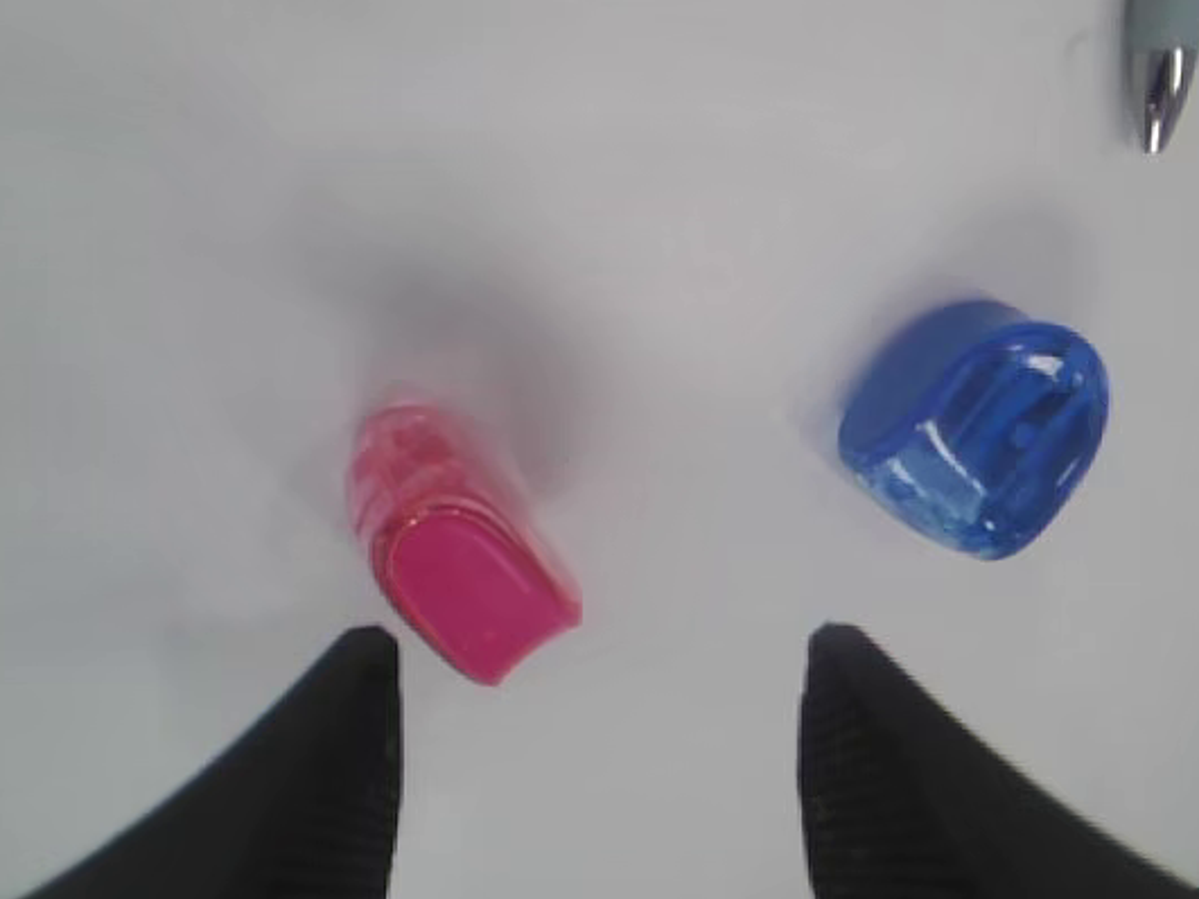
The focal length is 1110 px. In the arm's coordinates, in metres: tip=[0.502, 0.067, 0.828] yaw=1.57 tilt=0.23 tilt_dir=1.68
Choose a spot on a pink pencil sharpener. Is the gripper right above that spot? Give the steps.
Pink pencil sharpener: pixel (464, 565)
Spot straight below the gripper: (549, 572)
Offset right in the image ≈ -0.012 m
Offset up in the image ≈ 0.004 m
Image right, in the arm's axes = (cos(yaw), sin(yaw)) = (cos(1.57), sin(1.57)) = (0.001, 1.000)
Image up, in the arm's axes = (-sin(yaw), cos(yaw)) = (-1.000, 0.001)
Move = offset right × image right + offset up × image up = -0.012 × (0.001, 1.000) + 0.004 × (-1.000, 0.001) = (-0.004, -0.012) m
Target = tip + move = (0.502, 0.067) + (-0.004, -0.012) = (0.498, 0.055) m
Length of the move = √((-0.004)² + (-0.012)²) = 0.013 m
Lined up (within 0.02 m)? 0.013 < 0.02, so yes
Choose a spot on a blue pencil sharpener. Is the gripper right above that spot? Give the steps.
Blue pencil sharpener: pixel (972, 430)
Spot straight below the gripper: (549, 572)
Offset right in the image ≈ 0.072 m
Offset up in the image ≈ 0.009 m
Image right, in the arm's axes = (cos(yaw), sin(yaw)) = (cos(1.57), sin(1.57)) = (0.001, 1.000)
Image up, in the arm's axes = (-sin(yaw), cos(yaw)) = (-1.000, 0.001)
Move = offset right × image right + offset up × image up = 0.072 × (0.001, 1.000) + 0.009 × (-1.000, 0.001) = (-0.009, 0.072) m
Target = tip + move = (0.502, 0.067) + (-0.009, 0.072) = (0.493, 0.139) m
Length of the move = √((-0.009)² + 0.072²) = 0.073 m
Lined up (within 0.02 m)? 0.073 ≥ 0.02, so no
